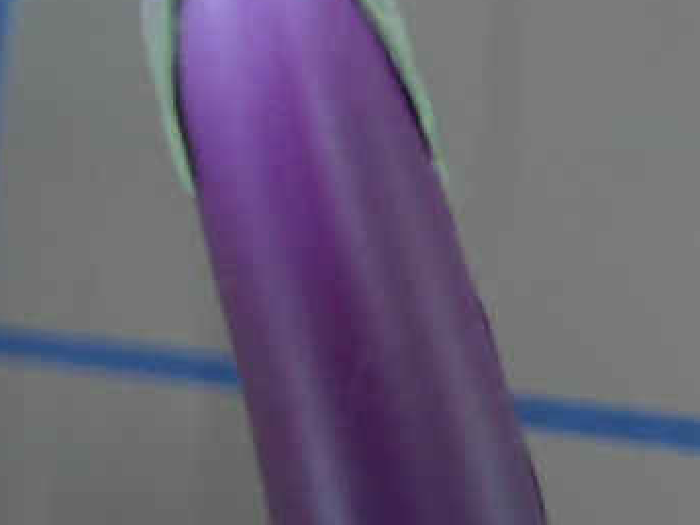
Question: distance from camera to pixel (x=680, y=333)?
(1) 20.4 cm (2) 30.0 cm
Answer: (2)

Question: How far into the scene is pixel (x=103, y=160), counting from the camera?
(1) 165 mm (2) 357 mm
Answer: (2)

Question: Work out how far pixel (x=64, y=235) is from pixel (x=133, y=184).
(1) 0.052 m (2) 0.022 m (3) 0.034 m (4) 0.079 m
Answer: (3)

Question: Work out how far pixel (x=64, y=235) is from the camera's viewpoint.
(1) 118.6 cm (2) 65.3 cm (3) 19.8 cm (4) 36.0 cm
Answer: (4)

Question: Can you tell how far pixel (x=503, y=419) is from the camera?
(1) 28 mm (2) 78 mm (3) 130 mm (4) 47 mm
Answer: (3)

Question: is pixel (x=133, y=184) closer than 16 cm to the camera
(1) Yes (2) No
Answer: (2)

